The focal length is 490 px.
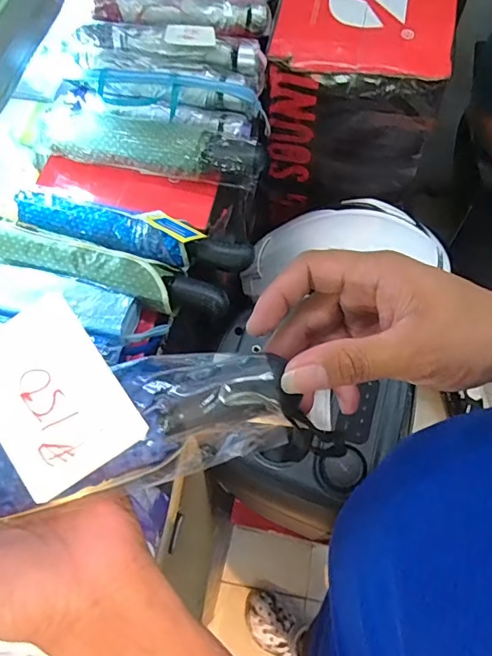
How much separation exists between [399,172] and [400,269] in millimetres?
585

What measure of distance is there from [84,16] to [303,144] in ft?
1.240

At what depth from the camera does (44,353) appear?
242mm

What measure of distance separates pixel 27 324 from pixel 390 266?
18.6cm

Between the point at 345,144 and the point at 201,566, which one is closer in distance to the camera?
the point at 201,566

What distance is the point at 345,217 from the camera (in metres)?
0.724

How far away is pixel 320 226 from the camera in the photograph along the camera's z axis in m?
0.742

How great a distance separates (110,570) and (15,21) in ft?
2.025

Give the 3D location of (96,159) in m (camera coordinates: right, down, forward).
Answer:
(-0.186, -0.211, 0.609)

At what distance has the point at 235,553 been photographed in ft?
4.032

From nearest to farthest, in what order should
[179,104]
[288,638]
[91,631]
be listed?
[91,631] < [179,104] < [288,638]

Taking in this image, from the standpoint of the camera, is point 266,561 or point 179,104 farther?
point 266,561

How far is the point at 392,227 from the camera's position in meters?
0.714

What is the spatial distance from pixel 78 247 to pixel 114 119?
17.8cm

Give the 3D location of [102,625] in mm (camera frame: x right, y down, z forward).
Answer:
(-67, 139, 228)

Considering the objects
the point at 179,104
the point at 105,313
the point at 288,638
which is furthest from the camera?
the point at 288,638

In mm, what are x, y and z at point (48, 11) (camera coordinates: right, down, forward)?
(-243, -388, 598)

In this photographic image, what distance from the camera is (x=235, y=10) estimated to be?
2.221 feet

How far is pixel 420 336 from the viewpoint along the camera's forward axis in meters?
0.238

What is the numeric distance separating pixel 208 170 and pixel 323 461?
35.9 centimetres

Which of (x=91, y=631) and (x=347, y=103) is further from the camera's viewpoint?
(x=347, y=103)

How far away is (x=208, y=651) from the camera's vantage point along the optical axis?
24.3cm

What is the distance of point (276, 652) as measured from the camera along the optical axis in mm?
1153
